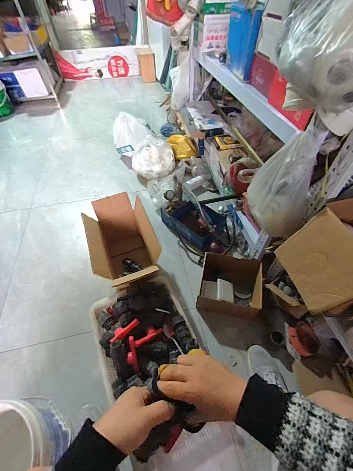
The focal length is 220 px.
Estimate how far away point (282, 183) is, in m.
0.582
